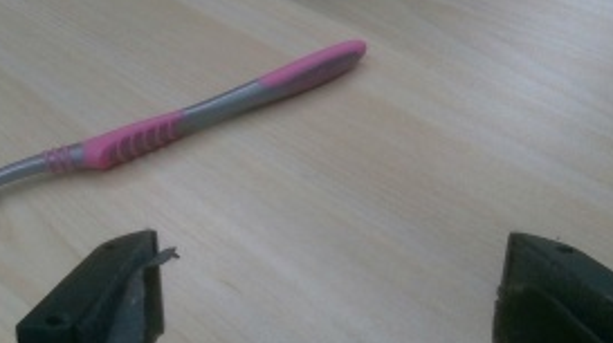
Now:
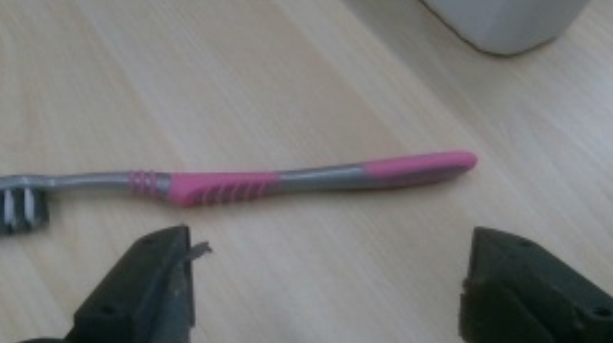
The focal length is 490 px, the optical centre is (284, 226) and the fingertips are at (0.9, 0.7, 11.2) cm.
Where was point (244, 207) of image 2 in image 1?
[161, 153]
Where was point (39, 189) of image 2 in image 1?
out of view
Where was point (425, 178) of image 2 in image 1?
[322, 75]
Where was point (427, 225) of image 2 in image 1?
[344, 117]
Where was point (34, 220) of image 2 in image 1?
out of view
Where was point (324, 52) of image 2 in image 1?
[201, 9]
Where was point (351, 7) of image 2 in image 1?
out of view
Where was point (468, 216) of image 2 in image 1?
[381, 98]
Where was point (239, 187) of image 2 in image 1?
[147, 132]
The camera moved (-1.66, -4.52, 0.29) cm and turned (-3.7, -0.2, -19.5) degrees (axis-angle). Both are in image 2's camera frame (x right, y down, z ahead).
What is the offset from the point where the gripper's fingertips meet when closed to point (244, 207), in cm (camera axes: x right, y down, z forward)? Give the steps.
In image 1: (161, 153)
Lens distortion: small
Corrected for the turn = (161, 153) rotated by (3.7, 0.2, 19.5) degrees = (198, 84)
Parallax in y = 84 − 207 = -123 px
Pixels from centre = 84 − 226 = -142 px
Depth = (focal length × move down − pixels from centre × move ahead) / parallax = (490 × (-4.52) − (-142) × 0.29) / (-123) = (-2214.8 − (-41.18)) / (-123) = -2173.62 / (-123) = 17.7 cm
Right of the camera = (x − centre x) × depth / focal length = (244 − 284) × 17.7 / 490 = -1.4 cm
Down from the camera = (y − centre y) × depth / focal length = (207 − 226) × 17.7 / 490 = -0.7 cm
Offset = (right, down, depth) − fingertips = (-1.4, -0.7, 17.7) − (0.9, 0.7, 11.2) = (-2.3, -1.4, 6.5) cm
Between the fingers? no
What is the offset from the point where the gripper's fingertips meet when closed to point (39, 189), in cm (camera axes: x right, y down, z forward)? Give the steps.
In image 1: out of view, so can't triangulate
Depth ≈ 16.0 cm
Right of the camera = (x − centre x) × depth / focal length = (39 − 284) × 16.0 / 490 = -8.0 cm
Down from the camera = (y − centre y) × depth / focal length = (189 − 226) × 16.0 / 490 = -1.2 cm
Offset = (right, down, depth) − fingertips = (-8.0, -1.2, 16.0) − (0.9, 0.7, 11.2) = (-8.9, -1.9, 4.8) cm
Between the fingers? no
